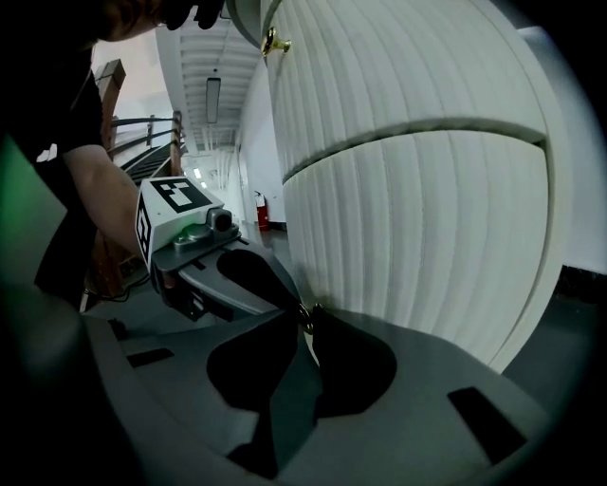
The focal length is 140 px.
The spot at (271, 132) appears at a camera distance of 4ft.
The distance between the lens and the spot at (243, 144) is 8ft.
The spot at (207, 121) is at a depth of 7ft.
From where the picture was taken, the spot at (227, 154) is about 12ft away.
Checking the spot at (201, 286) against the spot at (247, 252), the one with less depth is the spot at (201, 286).
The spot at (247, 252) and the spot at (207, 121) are 12ft apart.
